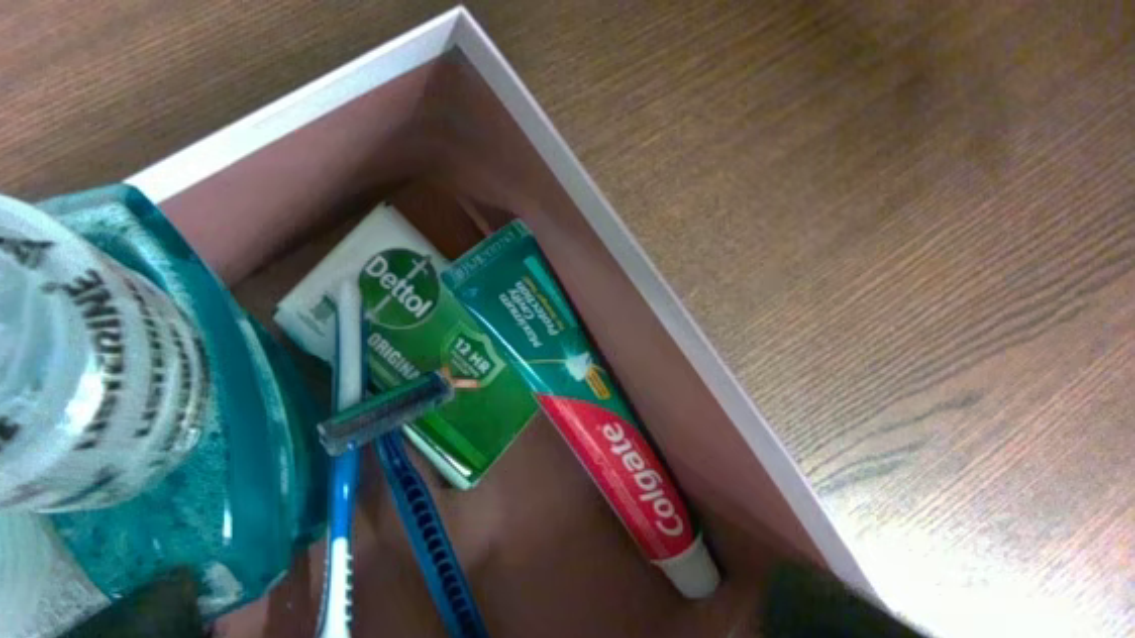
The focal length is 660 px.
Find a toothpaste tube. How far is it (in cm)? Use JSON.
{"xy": [499, 279], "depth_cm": 20.4}
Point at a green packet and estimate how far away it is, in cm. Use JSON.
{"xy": [429, 336], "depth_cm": 21.4}
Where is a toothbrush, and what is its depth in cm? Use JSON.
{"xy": [348, 376], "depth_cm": 20.2}
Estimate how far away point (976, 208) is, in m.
0.294
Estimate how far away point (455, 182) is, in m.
0.237
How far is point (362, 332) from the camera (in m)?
0.209
